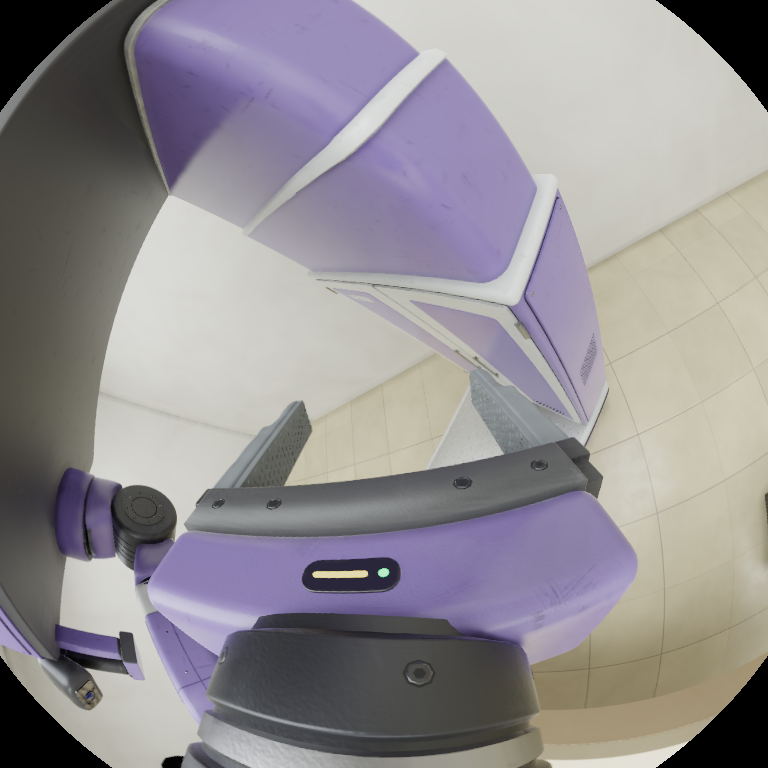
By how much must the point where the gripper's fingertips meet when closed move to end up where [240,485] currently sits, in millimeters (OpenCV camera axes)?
(-60, 29, -86)

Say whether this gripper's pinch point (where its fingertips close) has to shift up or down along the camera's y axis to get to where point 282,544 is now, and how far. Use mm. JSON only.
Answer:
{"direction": "down", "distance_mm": 24}

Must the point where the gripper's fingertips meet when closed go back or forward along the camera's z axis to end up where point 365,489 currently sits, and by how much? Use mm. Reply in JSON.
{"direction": "back", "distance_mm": 115}

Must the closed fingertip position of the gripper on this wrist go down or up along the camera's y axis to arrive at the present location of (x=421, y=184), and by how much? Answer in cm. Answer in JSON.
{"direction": "up", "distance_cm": 14.3}

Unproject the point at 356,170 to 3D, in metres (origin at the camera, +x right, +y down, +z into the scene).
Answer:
(-0.018, -0.138, 0.147)

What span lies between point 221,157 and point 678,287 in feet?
4.74

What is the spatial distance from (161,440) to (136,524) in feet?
6.71

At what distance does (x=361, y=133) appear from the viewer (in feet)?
0.39

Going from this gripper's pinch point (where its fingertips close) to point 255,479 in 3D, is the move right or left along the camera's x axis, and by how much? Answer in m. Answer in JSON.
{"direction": "left", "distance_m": 0.058}

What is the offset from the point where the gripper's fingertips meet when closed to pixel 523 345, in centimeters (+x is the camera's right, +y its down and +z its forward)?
(17.2, -6.0, 13.8)

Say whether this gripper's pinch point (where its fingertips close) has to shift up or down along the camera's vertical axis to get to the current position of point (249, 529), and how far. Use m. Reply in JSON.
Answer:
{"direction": "down", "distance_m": 0.025}

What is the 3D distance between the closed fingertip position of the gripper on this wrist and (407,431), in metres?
1.35

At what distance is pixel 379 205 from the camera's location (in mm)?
185

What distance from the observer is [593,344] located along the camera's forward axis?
1.467 ft

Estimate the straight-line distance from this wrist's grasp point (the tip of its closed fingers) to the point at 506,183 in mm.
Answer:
215

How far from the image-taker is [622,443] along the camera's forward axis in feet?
2.47

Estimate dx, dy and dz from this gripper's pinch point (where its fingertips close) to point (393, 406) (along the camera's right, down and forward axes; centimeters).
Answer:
(5.3, 11.8, 145.1)

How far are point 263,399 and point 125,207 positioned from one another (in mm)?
1712

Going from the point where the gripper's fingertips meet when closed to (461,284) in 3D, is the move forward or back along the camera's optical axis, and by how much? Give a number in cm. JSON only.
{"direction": "forward", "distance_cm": 7.6}

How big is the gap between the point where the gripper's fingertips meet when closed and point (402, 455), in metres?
1.35
